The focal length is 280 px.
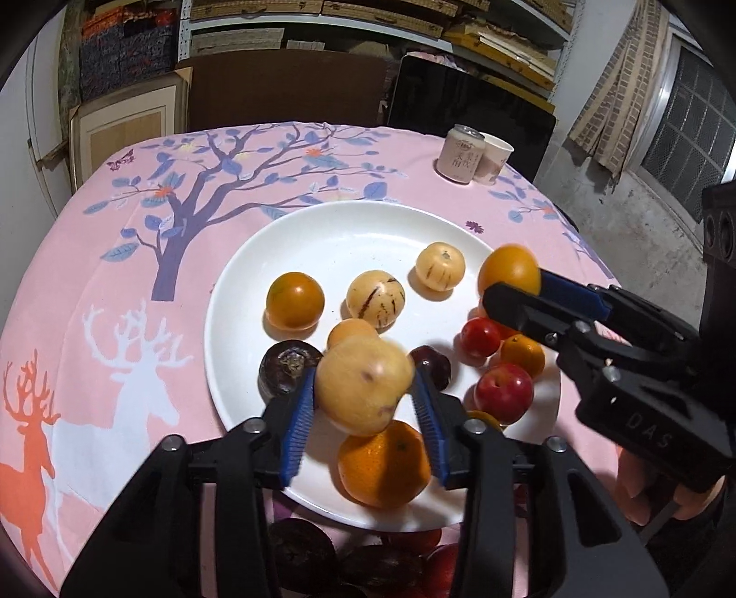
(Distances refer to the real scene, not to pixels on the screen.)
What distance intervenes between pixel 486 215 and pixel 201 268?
367 millimetres

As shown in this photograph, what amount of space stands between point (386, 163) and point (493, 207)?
0.594 feet

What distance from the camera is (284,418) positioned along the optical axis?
8.3 cm

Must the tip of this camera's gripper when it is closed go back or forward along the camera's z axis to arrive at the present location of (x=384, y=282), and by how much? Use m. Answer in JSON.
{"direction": "forward", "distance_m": 0.057}

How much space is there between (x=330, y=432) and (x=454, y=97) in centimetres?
135.6

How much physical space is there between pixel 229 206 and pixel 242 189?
0.039 metres

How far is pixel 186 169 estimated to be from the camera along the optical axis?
30.1cm

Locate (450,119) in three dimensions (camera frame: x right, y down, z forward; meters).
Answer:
(0.396, -0.841, 1.058)

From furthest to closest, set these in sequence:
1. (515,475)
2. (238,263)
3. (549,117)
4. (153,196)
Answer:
(549,117), (153,196), (238,263), (515,475)

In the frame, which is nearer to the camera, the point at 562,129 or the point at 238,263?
the point at 238,263

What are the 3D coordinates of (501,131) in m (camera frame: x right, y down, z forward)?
(0.707, -0.885, 1.135)

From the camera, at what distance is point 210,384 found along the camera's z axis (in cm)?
12.5

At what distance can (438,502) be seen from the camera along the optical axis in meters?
0.123

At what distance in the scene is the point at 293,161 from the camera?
355mm

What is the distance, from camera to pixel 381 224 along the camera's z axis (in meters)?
0.256

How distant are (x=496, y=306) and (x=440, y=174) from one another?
387 millimetres

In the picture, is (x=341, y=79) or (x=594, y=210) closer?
(x=341, y=79)

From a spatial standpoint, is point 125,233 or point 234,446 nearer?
point 234,446

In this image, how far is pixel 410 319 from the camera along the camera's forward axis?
0.709 ft

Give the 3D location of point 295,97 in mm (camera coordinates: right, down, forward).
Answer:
(-285, -848, 919)

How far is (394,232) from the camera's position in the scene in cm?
25.9

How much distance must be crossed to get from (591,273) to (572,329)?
15.40 inches

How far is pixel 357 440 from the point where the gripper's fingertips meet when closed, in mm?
31

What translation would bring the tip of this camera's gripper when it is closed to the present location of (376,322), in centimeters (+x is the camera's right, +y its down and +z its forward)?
(0.8, -2.2, 5.8)

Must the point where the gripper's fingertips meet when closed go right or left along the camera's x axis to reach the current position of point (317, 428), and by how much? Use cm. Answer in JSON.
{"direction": "left", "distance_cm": 2.7}

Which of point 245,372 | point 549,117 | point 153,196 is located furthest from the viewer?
point 549,117

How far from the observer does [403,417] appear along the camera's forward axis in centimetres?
16.7
